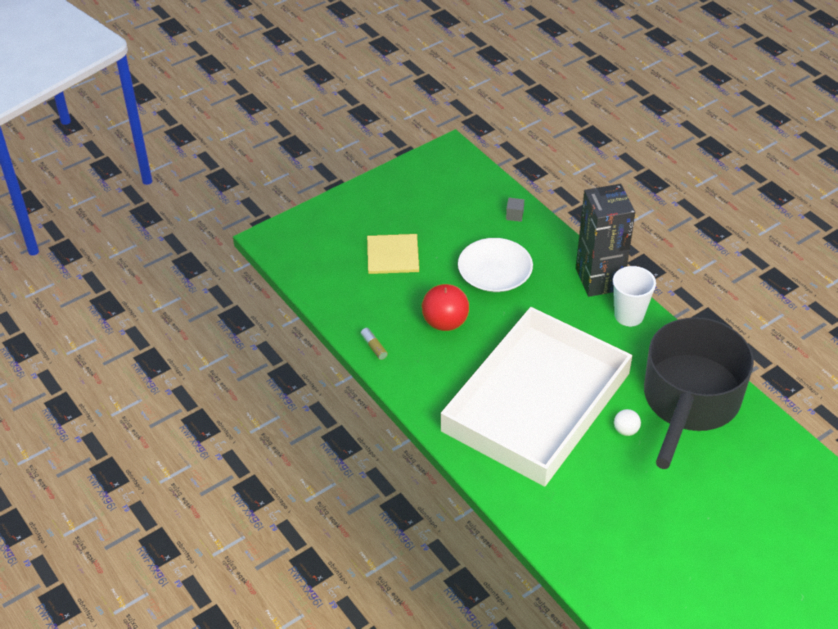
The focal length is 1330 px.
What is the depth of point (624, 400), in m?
2.245
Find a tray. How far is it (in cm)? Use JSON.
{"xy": [536, 395], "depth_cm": 225.0}
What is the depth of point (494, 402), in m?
2.241
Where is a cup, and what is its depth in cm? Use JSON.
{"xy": [632, 294], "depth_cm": 237.2}
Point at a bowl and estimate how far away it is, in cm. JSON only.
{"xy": [495, 264], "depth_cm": 245.8}
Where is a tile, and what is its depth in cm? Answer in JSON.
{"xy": [393, 254], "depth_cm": 247.6}
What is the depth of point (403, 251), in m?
2.480
